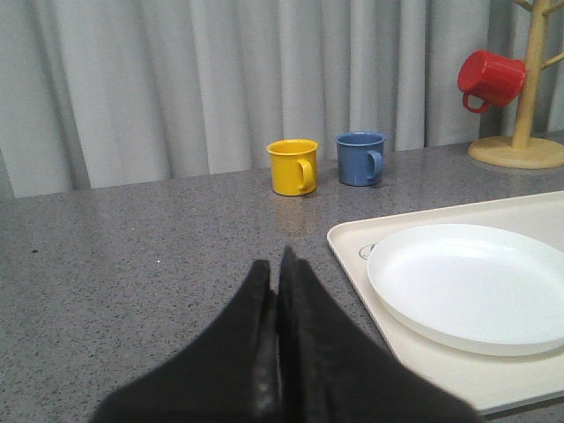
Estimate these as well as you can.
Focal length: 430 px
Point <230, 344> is 19.2 centimeters above the table.
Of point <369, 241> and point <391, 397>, point <369, 241> is lower.
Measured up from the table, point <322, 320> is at 18.8 centimeters.
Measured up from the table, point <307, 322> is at 18.9 centimeters.
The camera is 24.3 centimeters above the table.
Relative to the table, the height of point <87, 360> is 0.0 centimeters.
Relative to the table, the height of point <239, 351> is 19.3 centimeters.
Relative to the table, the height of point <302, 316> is 18.8 centimeters.
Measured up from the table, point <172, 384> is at 19.7 centimeters.
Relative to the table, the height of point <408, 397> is 19.4 centimeters.
